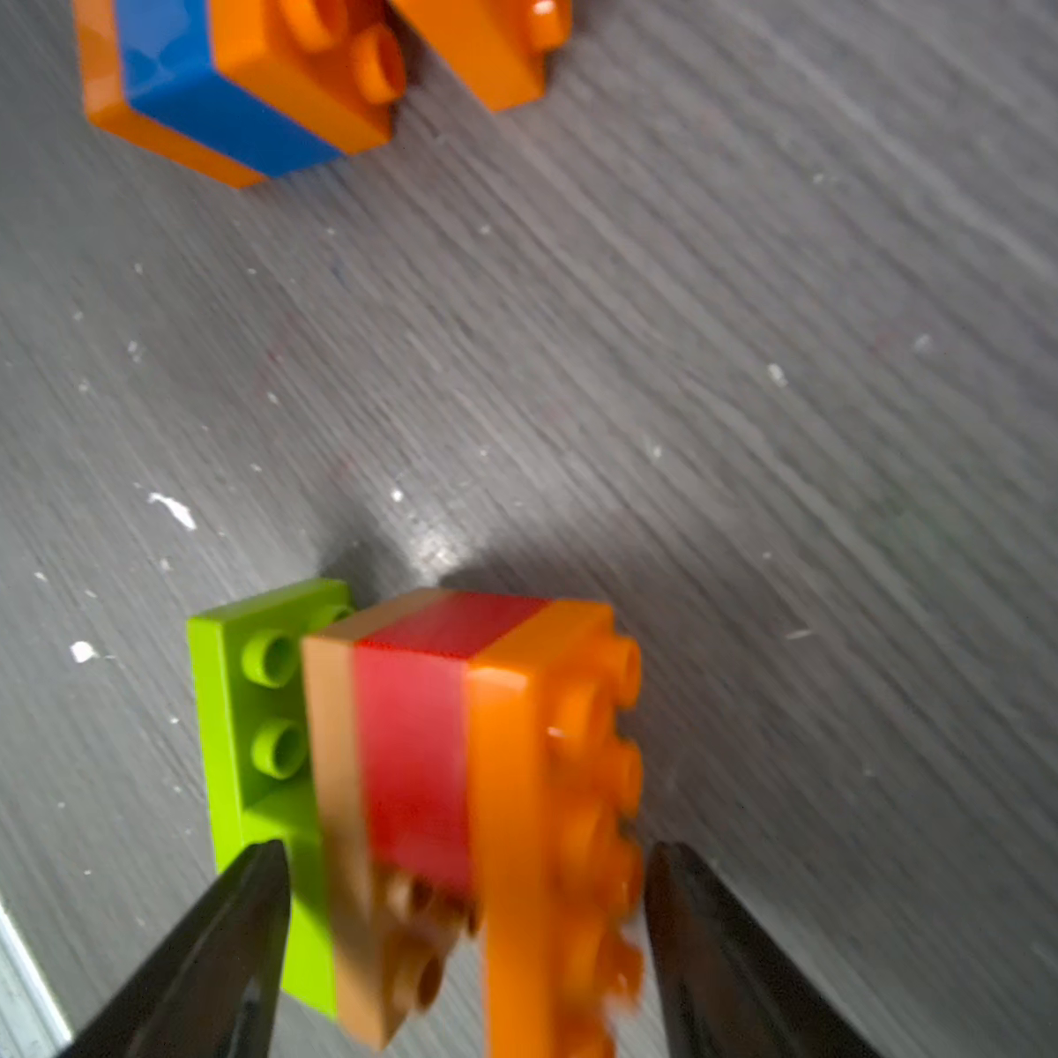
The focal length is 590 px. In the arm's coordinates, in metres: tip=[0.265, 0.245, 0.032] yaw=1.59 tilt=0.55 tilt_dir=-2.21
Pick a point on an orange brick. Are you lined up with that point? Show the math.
Orange brick: at (552, 769)
Spot straight below the gripper: (490, 870)
Gap right in the image ≈ 0.014 m
Gap up in the image ≈ 0.025 m
Image right, in the arm's axes = (cos(yaw), sin(yaw)) = (cos(1.59), sin(1.59)) = (-0.019, 1.000)
Image up, in the arm's axes = (-sin(yaw), cos(yaw)) = (-1.000, -0.019)
Move = gap right × image right + gap up × image up = 0.014 × (-0.019, 1.000) + 0.025 × (-1.000, -0.019) = (-0.025, 0.014) m
Goal = tip + move = (0.265, 0.245) + (-0.025, 0.014) = (0.240, 0.259) m
Length of the move = √((-0.025)² + 0.014²) = 0.029 m
Lined up (within 0.02 m)? 0.029 ≥ 0.02, so no
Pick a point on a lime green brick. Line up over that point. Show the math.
Lime green brick: at (247, 659)
Spot straight below the gripper: (490, 870)
Gap right in the image ≈ -0.041 m
Gap up in the image ≈ 0.030 m
Image right, in the arm's axes = (cos(yaw), sin(yaw)) = (cos(1.59), sin(1.59)) = (-0.019, 1.000)
Image up, in the arm's axes = (-sin(yaw), cos(yaw)) = (-1.000, -0.019)
Move = gap right × image right + gap up × image up = -0.041 × (-0.019, 1.000) + 0.030 × (-1.000, -0.019) = (-0.029, -0.042) m
Goal = tip + move = (0.265, 0.245) + (-0.029, -0.042) = (0.236, 0.203) m
Length of the move = √((-0.029)² + (-0.042)²) = 0.051 m
Lined up before moving (within 0.02 m)? 0.051 ≥ 0.02, so no
